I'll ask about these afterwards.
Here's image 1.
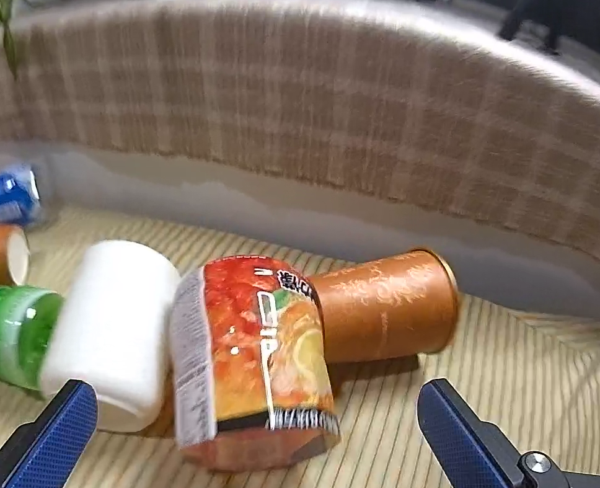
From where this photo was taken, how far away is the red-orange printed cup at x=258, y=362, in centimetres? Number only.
15
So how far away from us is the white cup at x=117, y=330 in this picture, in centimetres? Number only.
17
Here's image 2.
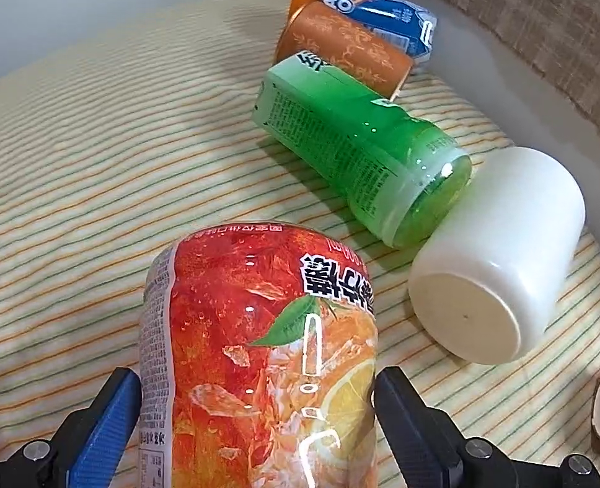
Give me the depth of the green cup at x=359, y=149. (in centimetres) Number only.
18
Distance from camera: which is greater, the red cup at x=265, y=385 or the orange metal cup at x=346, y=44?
orange metal cup
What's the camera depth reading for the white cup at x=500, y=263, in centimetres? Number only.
13
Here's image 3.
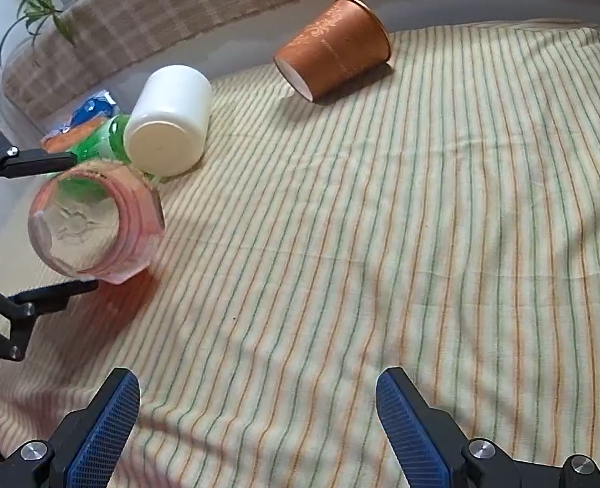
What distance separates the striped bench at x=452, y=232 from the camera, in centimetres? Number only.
19
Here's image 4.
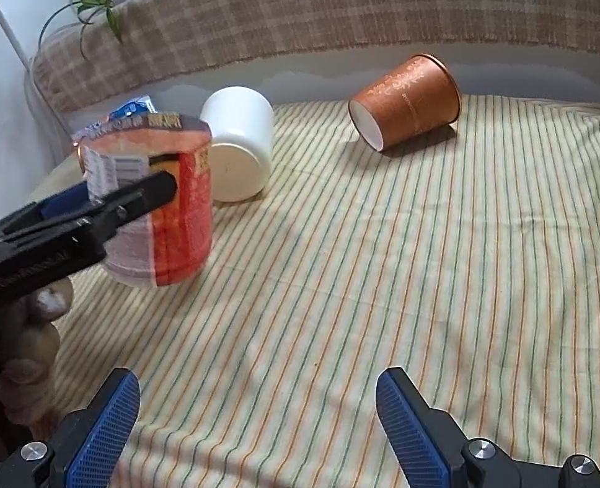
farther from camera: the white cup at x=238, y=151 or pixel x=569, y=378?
white cup at x=238, y=151
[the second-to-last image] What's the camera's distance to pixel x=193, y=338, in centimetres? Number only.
21
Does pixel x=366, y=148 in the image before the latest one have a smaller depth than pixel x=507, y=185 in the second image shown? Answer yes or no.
no
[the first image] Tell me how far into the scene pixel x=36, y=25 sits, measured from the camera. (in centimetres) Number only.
24
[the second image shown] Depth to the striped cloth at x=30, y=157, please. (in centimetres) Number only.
22
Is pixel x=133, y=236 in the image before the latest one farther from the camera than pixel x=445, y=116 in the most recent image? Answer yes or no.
no
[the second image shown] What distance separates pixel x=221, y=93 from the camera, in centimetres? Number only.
27
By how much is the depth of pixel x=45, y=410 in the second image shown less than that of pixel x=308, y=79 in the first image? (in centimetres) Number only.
10
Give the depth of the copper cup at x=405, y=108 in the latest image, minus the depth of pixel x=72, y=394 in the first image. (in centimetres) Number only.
21
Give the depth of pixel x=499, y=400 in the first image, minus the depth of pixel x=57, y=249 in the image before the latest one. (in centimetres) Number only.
4
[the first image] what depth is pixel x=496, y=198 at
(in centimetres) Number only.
26
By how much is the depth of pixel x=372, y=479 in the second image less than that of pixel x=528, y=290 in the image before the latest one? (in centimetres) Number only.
6
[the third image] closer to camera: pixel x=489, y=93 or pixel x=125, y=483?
pixel x=125, y=483
